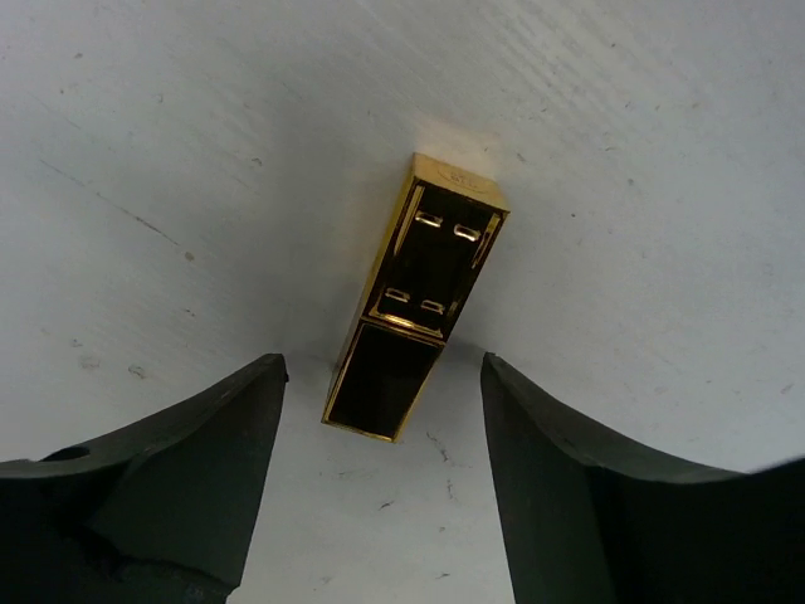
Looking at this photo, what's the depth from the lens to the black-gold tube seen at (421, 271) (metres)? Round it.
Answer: 0.12
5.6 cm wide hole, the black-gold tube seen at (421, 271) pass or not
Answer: yes
